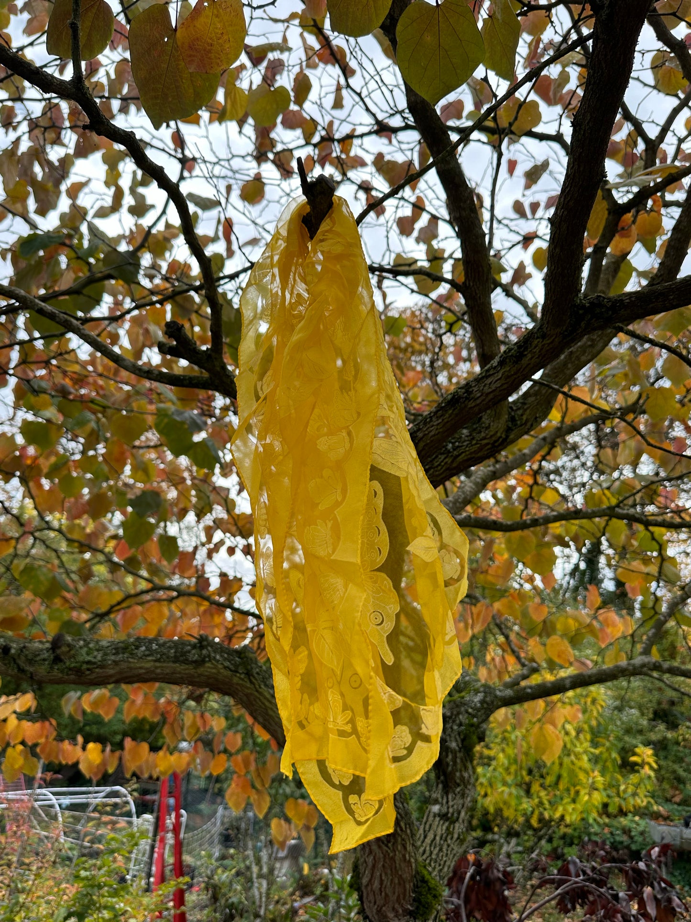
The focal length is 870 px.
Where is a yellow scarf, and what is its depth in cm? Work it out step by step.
Position in the image: (344, 528)
Opposite edges: (298, 201), (380, 833)
Apparent size = sqrt((380 - 298)^2 + (833 - 201)^2) = 637 px
Physical size ≈ 75.0 cm
Distance from the camera = focal length * physical size / apparent size = 870 * 75.0 / 637 = 102.4 cm
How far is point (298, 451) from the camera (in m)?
1.020
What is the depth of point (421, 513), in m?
1.024
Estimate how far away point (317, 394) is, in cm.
103.0
